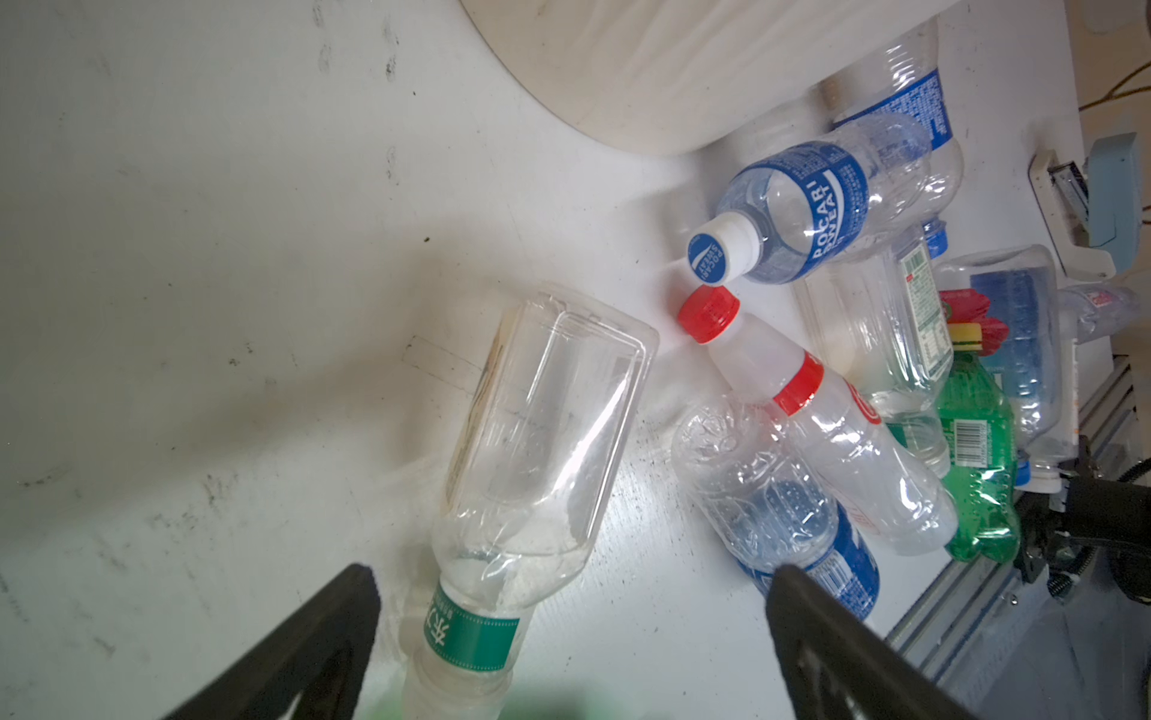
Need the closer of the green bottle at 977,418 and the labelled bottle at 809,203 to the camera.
Looks like the labelled bottle.
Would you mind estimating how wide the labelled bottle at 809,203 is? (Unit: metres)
Around 0.055 m, I'd say.
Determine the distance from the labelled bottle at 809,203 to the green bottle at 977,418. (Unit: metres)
My estimate is 0.219 m.
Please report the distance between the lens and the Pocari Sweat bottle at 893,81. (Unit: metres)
0.249 m from the camera.
